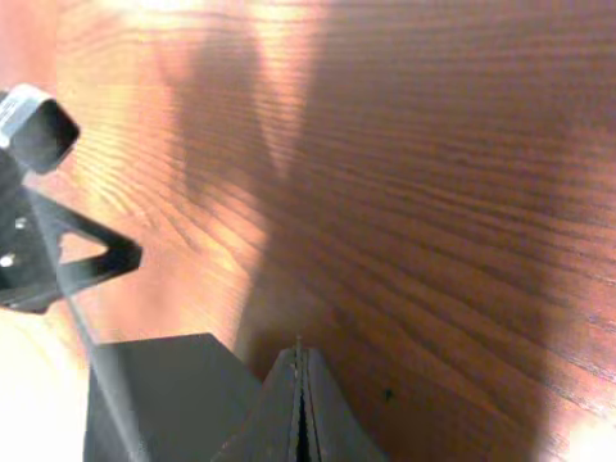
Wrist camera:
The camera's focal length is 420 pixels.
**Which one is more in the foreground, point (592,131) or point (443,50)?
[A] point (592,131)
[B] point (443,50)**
A

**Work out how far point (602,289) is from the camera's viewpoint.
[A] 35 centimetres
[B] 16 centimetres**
B

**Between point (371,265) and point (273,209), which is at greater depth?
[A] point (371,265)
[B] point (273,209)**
B

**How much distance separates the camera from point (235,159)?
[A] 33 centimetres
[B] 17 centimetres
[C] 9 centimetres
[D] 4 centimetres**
A

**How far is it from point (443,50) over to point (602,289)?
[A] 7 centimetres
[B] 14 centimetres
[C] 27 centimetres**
B

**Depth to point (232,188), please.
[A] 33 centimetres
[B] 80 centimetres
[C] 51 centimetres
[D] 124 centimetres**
A

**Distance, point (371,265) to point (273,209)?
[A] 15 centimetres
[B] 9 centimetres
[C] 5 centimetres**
B

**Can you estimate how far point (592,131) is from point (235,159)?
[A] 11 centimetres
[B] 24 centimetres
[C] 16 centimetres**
B

